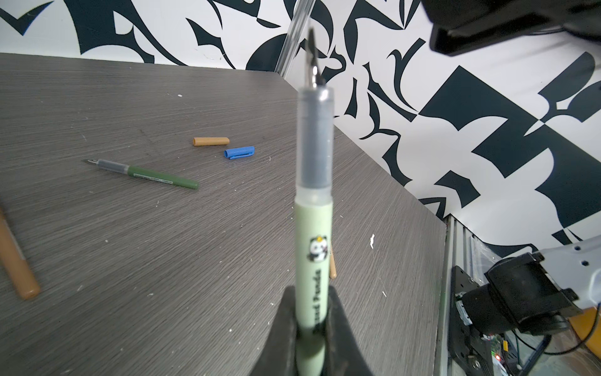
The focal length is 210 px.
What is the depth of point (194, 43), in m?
0.52
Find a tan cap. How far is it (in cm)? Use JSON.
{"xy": [212, 141], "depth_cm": 36.0}
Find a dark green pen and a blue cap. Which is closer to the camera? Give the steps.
Dark green pen: at (146, 174), depth ≈ 26.8 cm
Blue cap: at (240, 152), depth ≈ 37.6 cm
Depths: 26.8 < 37.6
Closer: dark green pen
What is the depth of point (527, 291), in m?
0.29
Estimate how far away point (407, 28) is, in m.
0.55
